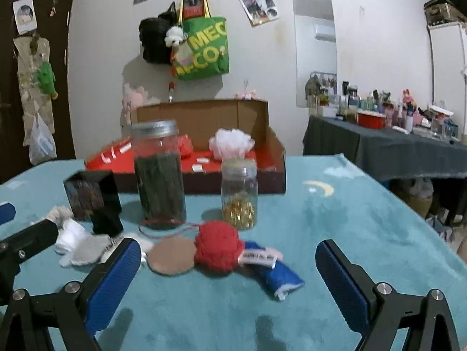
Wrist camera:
Query: Cutting a taut straight cable from the camera to each object, which object, the white pompom or the tall dark jar, gets the longer cable? Return JSON.
Result: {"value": "the white pompom"}
Query: Horizontally in the camera view, the space between the white pompom and the tall dark jar lies on which side of the tall dark jar, left or right? Return JSON.
Result: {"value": "right"}
Query: If a text caption were centered exactly between the tall dark jar and the white pompom, on which side of the caption would the tall dark jar be: left or right? Return JSON.
Result: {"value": "left"}
Query: Moving the tall dark jar and the white pompom only sideways so that one eclipses the other as seen from the camera, which does the eclipsing, the tall dark jar or the white pompom? Return JSON.
Result: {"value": "the tall dark jar"}
Query: With y measured downward from the top of the image, whose center has the lower y number, the red knitted ball or the white pompom? Return JSON.
Result: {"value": "the white pompom"}
